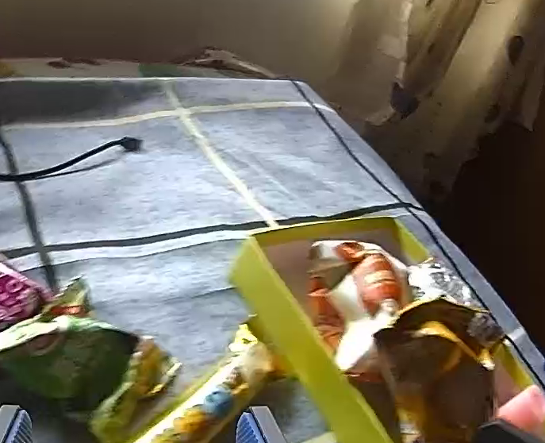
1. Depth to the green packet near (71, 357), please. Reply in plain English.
Roughly 7.0in from the viewpoint.
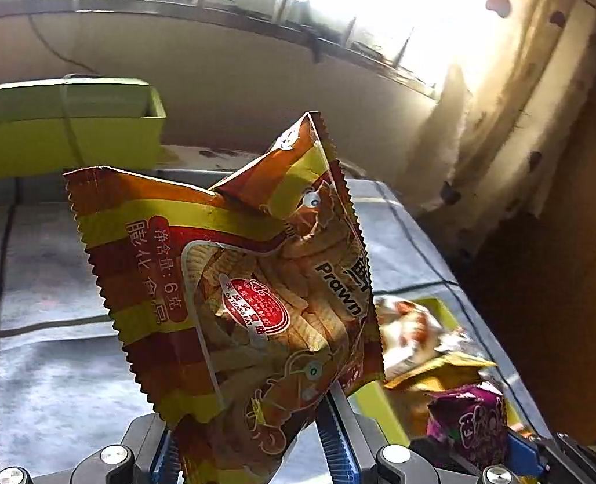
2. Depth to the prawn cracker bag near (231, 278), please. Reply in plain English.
Roughly 3.7in from the viewpoint.
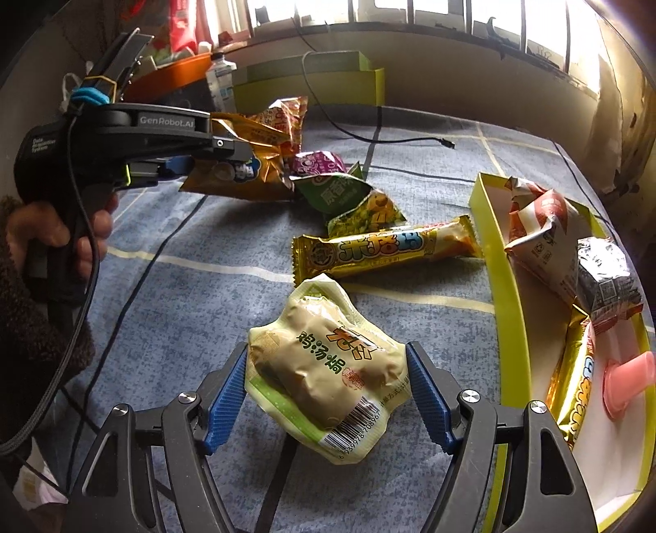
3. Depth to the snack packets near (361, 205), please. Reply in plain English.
Roughly 6.7in from the viewpoint.
